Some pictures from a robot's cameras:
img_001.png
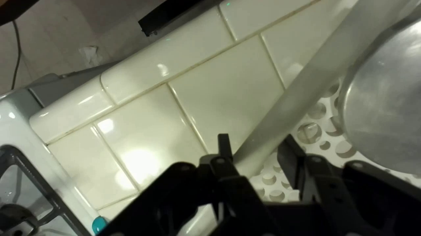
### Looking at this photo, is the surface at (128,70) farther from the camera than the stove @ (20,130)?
no

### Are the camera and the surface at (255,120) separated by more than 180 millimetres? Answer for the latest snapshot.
yes

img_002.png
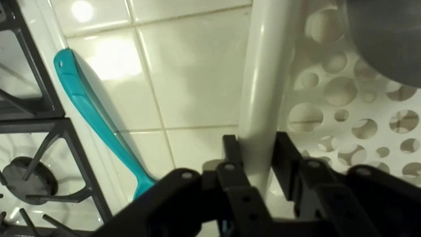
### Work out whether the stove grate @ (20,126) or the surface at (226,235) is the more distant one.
the stove grate @ (20,126)

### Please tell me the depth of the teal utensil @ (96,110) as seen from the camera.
318 millimetres

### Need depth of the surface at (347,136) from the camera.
260 millimetres

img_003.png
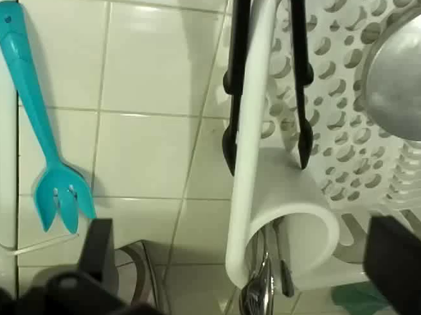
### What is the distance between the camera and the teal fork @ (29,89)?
435 millimetres

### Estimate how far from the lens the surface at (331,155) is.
593 millimetres

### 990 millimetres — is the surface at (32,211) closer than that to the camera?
yes

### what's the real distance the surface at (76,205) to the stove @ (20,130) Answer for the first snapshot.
131 millimetres

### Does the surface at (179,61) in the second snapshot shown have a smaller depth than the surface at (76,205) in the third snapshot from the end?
yes

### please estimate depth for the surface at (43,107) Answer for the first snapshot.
346 millimetres

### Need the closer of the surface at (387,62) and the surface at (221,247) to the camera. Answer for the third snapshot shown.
the surface at (387,62)

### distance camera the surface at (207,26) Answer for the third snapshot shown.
473 millimetres

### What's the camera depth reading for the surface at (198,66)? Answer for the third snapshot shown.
493 millimetres

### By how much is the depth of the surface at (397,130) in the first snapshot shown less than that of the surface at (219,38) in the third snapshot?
270 millimetres

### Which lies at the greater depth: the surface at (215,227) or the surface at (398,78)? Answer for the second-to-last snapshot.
the surface at (215,227)

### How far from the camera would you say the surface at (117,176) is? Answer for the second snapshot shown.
387 millimetres

